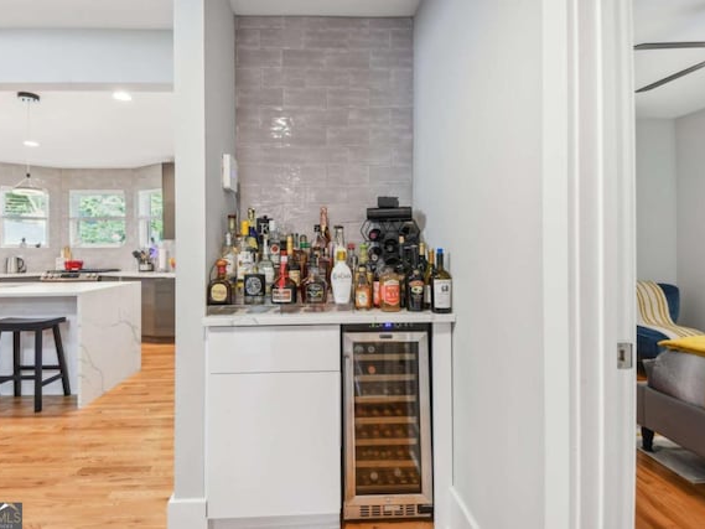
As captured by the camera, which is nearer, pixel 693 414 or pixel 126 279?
pixel 693 414

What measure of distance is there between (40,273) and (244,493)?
596cm

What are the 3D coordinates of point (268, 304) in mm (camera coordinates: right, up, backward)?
(-408, -192, -1994)

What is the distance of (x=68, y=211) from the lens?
244 inches

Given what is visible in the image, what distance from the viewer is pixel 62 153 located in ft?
17.6

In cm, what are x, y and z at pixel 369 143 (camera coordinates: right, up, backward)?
(10, 68, -233)

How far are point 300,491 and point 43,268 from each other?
6331mm

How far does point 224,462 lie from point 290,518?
37 centimetres

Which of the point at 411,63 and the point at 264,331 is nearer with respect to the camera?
the point at 264,331

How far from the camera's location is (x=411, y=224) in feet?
7.14

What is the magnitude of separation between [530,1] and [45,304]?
3.79 meters

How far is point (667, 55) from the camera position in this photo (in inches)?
120

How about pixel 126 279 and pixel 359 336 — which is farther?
pixel 126 279

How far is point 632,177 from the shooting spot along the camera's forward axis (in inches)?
39.2

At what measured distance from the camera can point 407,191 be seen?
2353 mm

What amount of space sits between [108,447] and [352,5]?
286 centimetres

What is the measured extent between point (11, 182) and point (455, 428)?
7147 millimetres

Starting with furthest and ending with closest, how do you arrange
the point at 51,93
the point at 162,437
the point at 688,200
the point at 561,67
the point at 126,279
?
1. the point at 126,279
2. the point at 688,200
3. the point at 51,93
4. the point at 162,437
5. the point at 561,67

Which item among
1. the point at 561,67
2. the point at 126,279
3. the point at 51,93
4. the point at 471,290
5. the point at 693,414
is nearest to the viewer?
the point at 561,67

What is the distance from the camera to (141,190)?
6.15 m

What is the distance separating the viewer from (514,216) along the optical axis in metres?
1.24

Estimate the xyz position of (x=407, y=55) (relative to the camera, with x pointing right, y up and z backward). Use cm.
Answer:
(30, 117, -234)

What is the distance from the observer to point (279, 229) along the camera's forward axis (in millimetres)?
2279
